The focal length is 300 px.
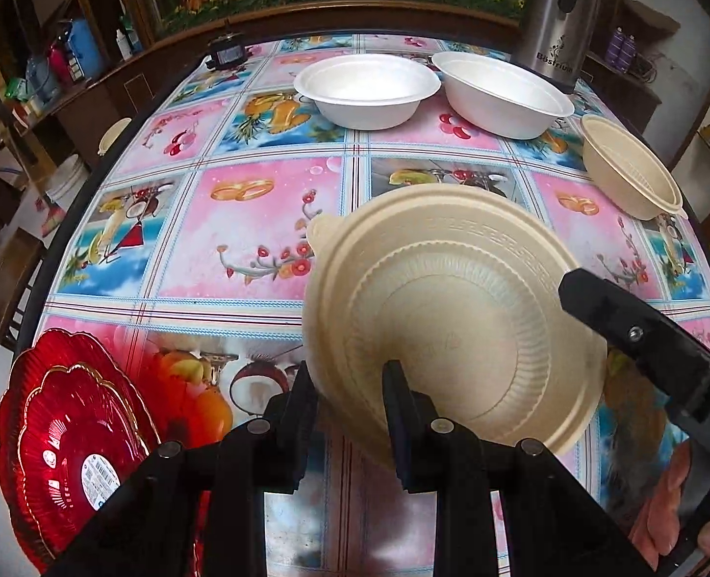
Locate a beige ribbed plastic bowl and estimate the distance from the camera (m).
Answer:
[452, 322], 0.144 m

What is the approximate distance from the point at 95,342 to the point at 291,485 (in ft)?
0.416

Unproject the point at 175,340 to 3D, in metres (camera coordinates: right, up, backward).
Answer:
(-0.110, -0.032, -0.161)

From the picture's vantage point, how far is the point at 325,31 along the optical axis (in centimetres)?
41.7

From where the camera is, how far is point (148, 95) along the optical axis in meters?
0.913

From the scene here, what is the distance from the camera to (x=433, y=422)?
78mm

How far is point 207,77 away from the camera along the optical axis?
35.7 centimetres

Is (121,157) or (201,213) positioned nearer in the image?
(201,213)

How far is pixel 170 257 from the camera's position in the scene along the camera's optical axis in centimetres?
19.0

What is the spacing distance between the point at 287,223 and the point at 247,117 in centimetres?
17.3

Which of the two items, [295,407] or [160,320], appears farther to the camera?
[160,320]

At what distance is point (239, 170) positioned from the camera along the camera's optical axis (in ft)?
0.748

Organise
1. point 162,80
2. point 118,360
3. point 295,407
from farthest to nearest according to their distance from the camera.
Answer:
point 162,80 → point 118,360 → point 295,407

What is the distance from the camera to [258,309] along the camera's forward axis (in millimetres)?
170

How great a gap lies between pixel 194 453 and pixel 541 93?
405 millimetres

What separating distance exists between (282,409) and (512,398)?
111 millimetres

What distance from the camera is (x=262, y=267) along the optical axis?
18.3cm

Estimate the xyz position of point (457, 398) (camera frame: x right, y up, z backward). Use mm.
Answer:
(49, -52, -132)
